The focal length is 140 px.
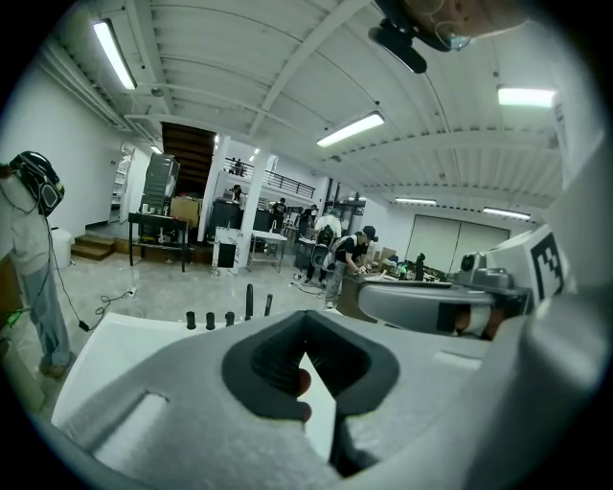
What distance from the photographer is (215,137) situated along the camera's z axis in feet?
8.550

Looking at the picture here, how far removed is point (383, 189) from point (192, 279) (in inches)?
216.16

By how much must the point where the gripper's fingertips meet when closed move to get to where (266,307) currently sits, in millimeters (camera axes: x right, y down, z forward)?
(-223, 305, 633)

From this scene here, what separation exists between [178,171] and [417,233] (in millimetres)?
7857

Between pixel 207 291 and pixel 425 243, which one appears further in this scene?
pixel 425 243

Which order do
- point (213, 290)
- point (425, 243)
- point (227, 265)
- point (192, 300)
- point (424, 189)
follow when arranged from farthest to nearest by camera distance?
1. point (425, 243)
2. point (424, 189)
3. point (227, 265)
4. point (213, 290)
5. point (192, 300)

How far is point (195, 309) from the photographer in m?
1.380

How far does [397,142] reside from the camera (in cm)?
191.9

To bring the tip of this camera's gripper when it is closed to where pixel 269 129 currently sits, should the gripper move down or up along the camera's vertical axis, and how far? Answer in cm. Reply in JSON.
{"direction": "up", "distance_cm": 237.6}

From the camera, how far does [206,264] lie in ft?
8.413

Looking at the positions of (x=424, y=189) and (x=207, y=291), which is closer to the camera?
(x=207, y=291)

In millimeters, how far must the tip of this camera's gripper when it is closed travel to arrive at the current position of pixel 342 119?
2707

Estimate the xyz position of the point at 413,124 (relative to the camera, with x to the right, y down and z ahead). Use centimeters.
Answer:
(154.4, -170.0, 143.6)

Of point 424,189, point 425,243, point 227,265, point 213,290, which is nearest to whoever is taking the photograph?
point 213,290

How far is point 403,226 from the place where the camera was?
17.657 feet

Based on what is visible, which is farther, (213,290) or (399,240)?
(399,240)

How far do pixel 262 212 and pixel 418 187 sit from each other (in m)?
4.247

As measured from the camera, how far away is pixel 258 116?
1.846m

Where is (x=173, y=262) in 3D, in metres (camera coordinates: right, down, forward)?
(-2.516, 0.381, 2.183)

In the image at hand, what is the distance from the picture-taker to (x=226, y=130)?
2.213 m

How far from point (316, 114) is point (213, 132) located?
2412mm

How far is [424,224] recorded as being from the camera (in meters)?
4.728

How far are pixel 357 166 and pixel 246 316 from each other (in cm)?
371.1

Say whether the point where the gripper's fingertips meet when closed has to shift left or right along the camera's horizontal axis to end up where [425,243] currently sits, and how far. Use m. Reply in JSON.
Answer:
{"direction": "right", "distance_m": 4.644}

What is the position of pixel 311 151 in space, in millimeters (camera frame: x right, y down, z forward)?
(146, -2223, 3174)

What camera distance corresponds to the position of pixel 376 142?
2.174 meters

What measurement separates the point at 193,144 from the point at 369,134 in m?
3.881
